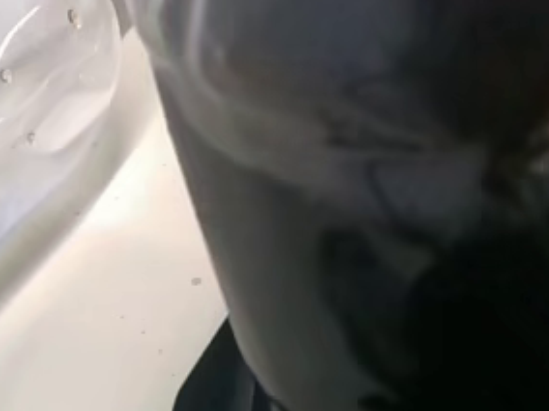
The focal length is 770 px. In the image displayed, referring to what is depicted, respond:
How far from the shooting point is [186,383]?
3.18 inches

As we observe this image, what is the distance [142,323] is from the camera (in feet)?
0.53

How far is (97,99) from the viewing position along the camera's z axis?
6.77 inches

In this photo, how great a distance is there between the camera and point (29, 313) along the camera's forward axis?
0.17m
